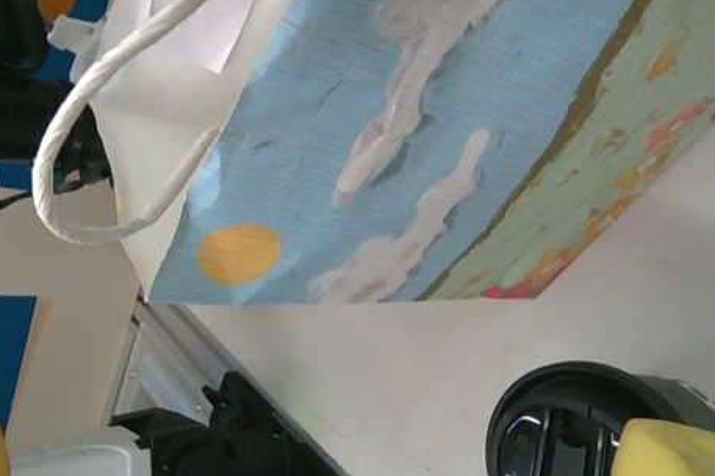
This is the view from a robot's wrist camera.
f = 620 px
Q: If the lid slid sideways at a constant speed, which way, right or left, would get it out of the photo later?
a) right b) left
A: b
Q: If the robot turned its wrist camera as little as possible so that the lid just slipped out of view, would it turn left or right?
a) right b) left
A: b
